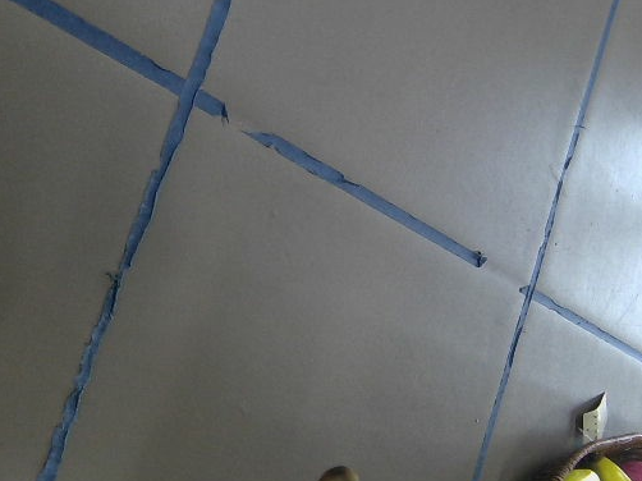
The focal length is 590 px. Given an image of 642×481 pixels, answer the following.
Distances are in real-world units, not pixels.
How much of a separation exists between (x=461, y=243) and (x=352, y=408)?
0.17 meters

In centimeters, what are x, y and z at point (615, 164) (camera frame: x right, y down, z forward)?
(32.4, -8.3, 66.9)

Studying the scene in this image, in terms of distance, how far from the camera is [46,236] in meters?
0.29

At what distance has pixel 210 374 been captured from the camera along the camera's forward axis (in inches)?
13.98

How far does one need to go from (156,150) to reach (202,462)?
0.619 feet

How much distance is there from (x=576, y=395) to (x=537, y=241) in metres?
0.20

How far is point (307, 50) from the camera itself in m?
0.38

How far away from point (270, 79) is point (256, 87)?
0.01 meters

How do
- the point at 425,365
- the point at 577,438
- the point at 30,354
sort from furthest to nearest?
the point at 577,438 > the point at 425,365 > the point at 30,354

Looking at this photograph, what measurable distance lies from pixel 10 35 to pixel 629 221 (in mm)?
669

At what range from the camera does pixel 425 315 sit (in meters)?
0.48

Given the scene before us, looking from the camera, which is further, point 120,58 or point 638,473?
point 638,473

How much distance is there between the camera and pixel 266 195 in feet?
1.22

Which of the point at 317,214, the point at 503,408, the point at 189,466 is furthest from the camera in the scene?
the point at 503,408

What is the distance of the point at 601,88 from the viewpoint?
0.63 meters

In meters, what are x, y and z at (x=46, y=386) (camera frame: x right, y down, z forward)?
(-0.138, 0.074, 0.293)

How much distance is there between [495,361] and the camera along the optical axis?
55.3 cm

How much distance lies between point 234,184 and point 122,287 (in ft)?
0.29

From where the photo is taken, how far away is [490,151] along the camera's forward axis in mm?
518

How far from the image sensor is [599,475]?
0.64m

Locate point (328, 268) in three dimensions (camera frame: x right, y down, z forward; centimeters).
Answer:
(0.5, 1.9, 40.9)

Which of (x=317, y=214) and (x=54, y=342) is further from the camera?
(x=317, y=214)

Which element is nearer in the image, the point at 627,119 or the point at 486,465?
the point at 486,465
